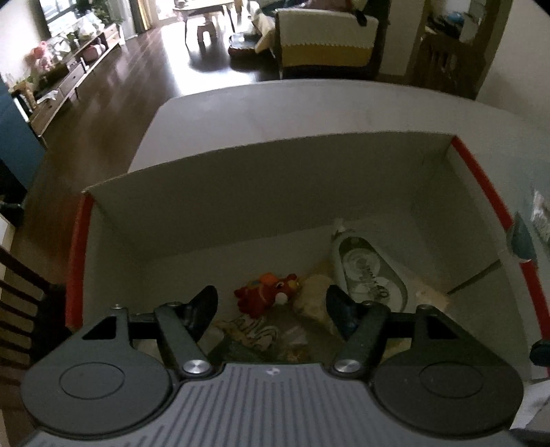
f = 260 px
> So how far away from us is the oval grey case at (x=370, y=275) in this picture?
6.3 in
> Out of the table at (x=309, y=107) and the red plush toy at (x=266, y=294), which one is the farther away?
the table
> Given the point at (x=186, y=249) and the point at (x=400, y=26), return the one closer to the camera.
the point at (x=186, y=249)
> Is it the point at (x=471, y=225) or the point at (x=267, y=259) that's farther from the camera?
the point at (x=267, y=259)
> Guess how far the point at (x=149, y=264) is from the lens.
8.4 in
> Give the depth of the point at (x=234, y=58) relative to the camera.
77.9 in
